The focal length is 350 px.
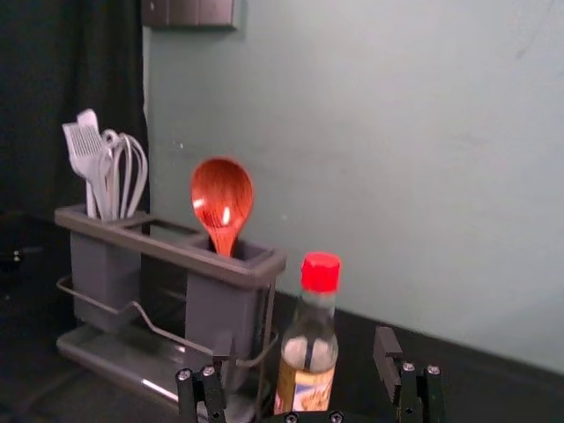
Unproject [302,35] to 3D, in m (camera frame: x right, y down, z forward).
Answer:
(0.048, -0.395, 0.772)

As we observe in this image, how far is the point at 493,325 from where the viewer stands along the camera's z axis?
2.467ft

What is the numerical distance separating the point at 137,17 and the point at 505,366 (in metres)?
1.041

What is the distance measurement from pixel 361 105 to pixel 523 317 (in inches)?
22.36

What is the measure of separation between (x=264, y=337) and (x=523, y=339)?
71.8cm

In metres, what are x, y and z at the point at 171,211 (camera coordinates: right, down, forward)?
(-0.320, -0.004, 1.010)

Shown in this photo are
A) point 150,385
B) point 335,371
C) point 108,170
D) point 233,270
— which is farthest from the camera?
point 335,371

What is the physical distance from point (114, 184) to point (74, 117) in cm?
62.8

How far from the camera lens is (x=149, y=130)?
3.211 feet

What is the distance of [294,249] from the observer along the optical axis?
0.891 metres

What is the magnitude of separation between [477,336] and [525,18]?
0.647 m

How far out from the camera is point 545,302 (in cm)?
70.5

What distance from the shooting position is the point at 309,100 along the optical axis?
798mm

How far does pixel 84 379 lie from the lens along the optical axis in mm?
349

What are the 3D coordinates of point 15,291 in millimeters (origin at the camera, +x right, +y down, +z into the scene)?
(-376, 112, 487)

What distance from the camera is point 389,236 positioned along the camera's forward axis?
796 millimetres

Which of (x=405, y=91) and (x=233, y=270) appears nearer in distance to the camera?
(x=233, y=270)

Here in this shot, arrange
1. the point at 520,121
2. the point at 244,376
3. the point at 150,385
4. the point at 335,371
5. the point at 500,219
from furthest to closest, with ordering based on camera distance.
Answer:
the point at 500,219 > the point at 520,121 > the point at 335,371 > the point at 150,385 > the point at 244,376

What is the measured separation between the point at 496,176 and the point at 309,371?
623 millimetres

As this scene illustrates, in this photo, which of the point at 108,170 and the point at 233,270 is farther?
the point at 108,170

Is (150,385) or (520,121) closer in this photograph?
(150,385)

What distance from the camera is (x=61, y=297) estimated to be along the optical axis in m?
0.486

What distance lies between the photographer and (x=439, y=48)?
0.683 metres
